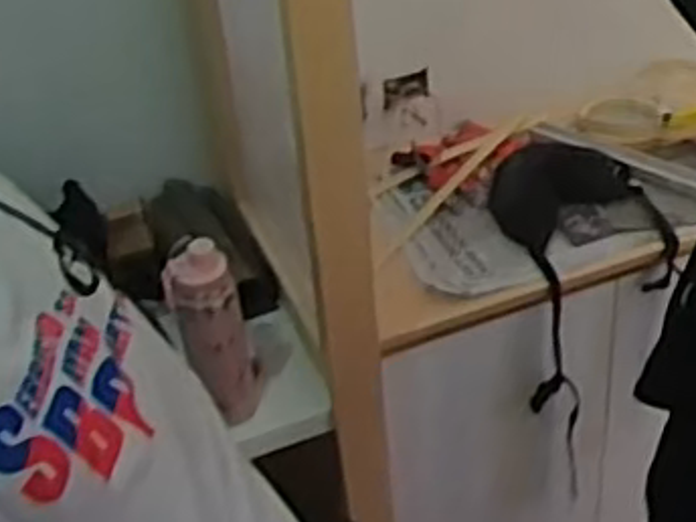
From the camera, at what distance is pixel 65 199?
154.3 cm

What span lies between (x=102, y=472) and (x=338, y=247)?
1.705 ft

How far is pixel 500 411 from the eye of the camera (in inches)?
65.91

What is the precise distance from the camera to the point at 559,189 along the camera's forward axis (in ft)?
5.61

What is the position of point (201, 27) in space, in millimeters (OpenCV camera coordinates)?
(-218, -348, 1720)

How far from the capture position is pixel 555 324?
1.62 meters

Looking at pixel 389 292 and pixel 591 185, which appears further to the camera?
pixel 591 185

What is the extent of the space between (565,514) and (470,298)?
1.516 feet

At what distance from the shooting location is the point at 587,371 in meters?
1.72

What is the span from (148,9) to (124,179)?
251 millimetres

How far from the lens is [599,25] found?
2.17 meters

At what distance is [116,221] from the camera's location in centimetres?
151.2

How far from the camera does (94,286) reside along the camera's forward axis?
95.5 cm

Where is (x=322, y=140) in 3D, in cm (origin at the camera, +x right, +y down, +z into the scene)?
(-2.7, -13.0, 124.6)

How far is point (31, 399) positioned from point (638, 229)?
1.09 metres

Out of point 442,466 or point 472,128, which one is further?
point 472,128

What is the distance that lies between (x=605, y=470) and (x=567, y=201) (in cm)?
45.5

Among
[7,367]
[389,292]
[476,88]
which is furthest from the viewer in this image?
[476,88]

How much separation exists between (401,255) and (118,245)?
400 millimetres

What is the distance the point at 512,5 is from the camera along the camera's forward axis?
2.05m

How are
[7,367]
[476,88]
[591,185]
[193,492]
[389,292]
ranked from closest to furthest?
[7,367] < [193,492] < [389,292] < [591,185] < [476,88]

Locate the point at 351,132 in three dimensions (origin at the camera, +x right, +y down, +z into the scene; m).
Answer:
(0.003, -0.141, 1.261)

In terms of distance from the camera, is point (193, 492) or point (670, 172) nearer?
point (193, 492)
